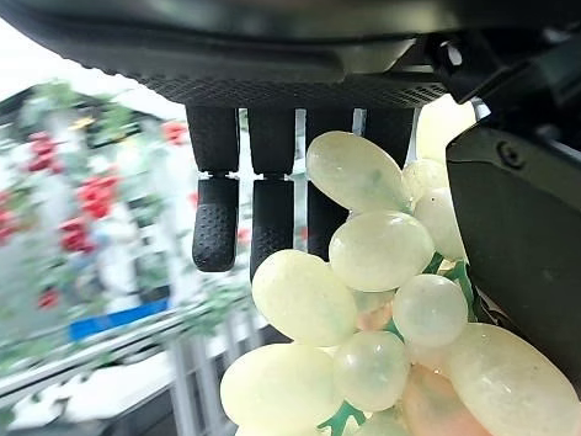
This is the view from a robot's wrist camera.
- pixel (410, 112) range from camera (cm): 11
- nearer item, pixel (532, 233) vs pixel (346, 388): pixel (532, 233)
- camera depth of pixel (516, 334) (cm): 8
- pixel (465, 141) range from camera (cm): 7
